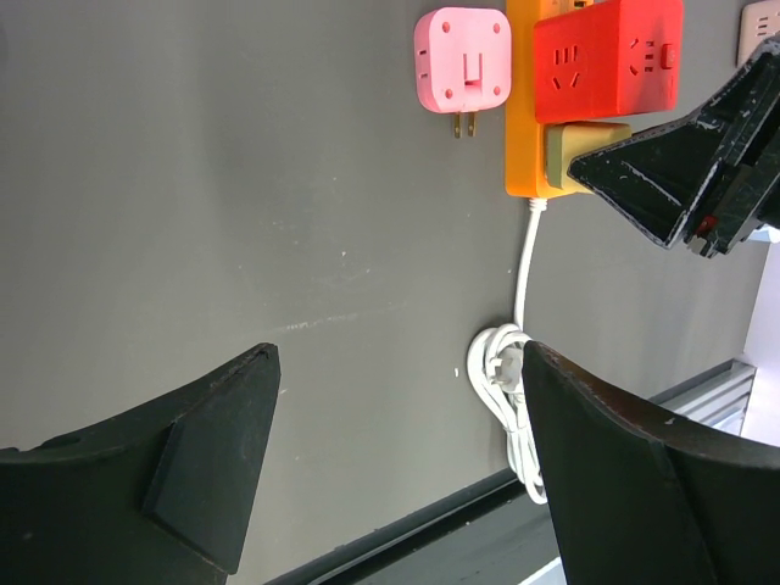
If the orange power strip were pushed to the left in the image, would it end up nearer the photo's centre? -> yes
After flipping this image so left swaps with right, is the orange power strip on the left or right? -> left
